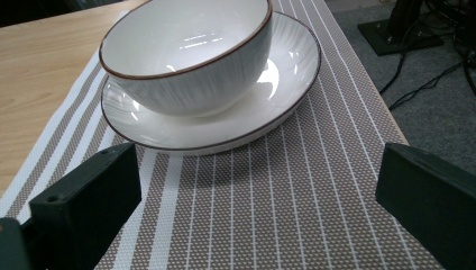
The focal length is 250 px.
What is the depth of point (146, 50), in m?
0.197
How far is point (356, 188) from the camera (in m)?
0.146
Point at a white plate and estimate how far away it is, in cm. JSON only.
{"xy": [206, 135], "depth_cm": 18.4}
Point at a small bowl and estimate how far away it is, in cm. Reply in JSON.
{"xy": [184, 51], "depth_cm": 21.3}
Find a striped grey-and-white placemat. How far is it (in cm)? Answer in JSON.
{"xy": [266, 205], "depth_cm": 15.0}
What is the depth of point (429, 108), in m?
0.951
